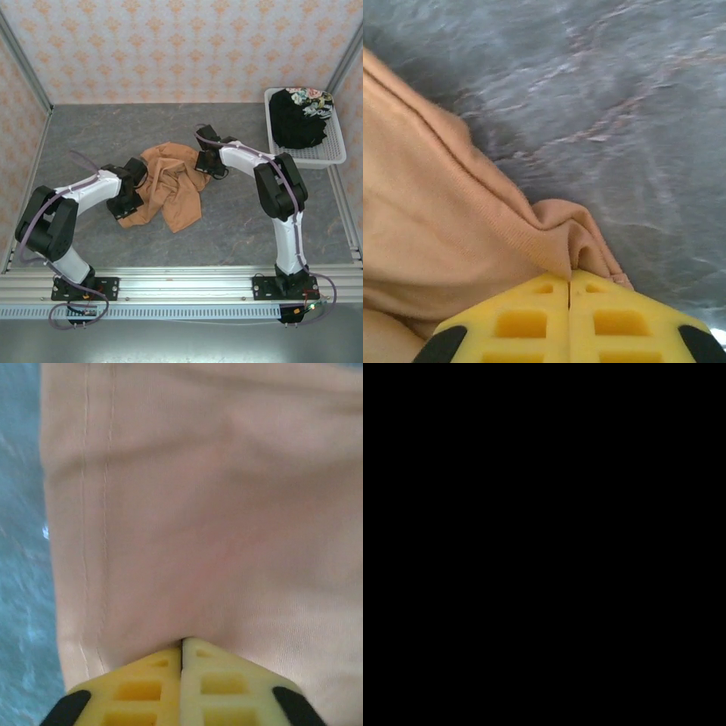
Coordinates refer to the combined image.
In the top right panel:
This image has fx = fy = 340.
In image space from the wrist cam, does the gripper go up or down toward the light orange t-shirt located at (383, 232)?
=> Up, in its own frame.
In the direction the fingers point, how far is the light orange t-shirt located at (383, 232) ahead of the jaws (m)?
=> 0.008m.
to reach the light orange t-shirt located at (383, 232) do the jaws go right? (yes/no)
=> no
